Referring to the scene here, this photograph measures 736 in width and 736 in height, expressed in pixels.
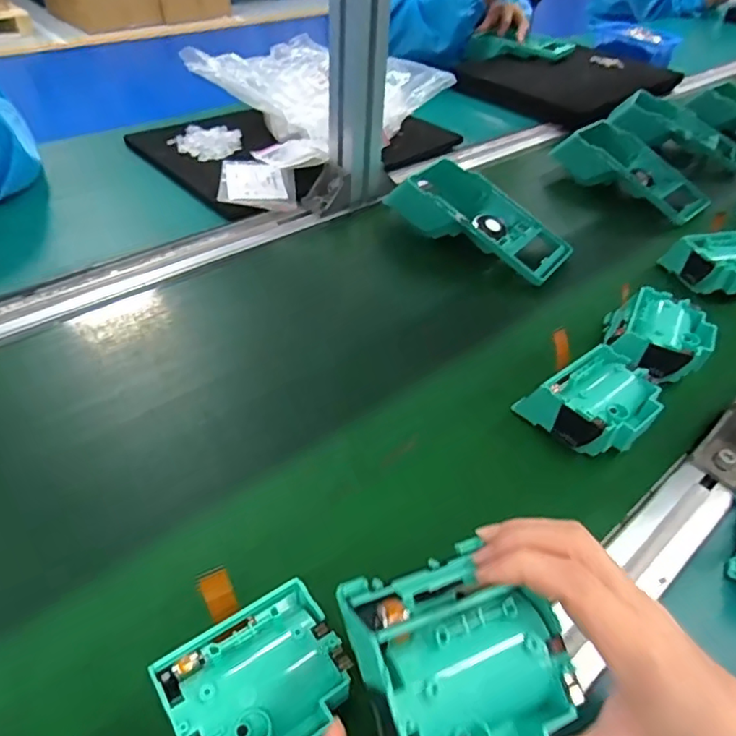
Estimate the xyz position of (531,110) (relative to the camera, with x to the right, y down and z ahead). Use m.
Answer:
(0.256, -0.403, 0.900)

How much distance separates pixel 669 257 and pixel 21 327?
59.4 cm

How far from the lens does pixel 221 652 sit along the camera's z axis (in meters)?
0.254

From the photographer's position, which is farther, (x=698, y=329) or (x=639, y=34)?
(x=639, y=34)

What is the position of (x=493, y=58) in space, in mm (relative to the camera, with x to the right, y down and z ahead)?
(227, -559, 1044)

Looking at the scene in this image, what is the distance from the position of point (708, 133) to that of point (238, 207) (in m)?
0.692

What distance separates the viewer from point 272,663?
250 mm

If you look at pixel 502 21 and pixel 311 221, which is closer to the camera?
pixel 311 221

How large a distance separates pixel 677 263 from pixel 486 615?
0.478 meters

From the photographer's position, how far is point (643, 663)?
197 millimetres

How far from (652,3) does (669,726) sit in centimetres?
199.3

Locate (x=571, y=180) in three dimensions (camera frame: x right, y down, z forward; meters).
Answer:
(0.263, -0.242, 0.739)

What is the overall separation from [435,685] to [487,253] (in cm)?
44.5

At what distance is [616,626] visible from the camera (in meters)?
0.203

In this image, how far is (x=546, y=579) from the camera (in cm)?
21.1

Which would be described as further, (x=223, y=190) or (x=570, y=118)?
(x=570, y=118)

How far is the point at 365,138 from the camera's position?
59.5 cm

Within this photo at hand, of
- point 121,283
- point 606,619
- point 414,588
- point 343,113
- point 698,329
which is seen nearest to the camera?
point 606,619

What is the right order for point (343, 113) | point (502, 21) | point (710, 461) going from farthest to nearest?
point (502, 21), point (343, 113), point (710, 461)

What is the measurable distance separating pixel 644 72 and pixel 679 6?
83.5 centimetres

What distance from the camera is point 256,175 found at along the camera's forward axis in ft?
2.091

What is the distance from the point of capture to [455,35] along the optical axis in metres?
0.988

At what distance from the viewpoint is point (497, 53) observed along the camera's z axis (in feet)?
3.363
